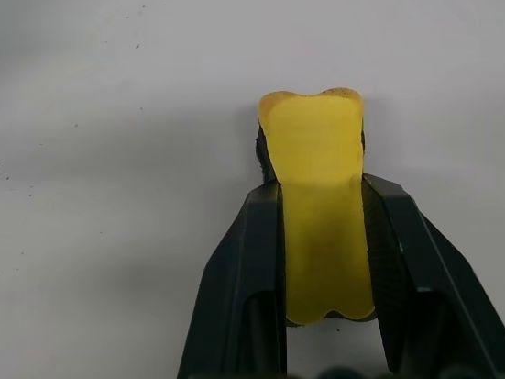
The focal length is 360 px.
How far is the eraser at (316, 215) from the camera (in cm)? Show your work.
Real span ≈ 5.9 cm
Edges: (309, 94), (322, 319)
Apparent span = √((322 − 309)² + (319 − 94)²) = 225 px
Distance = focal length × real span / apparent span = 360 × 5.9 / 225 = 9.4 cm
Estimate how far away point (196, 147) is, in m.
0.12
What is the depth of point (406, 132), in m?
0.12
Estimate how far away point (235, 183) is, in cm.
11.9
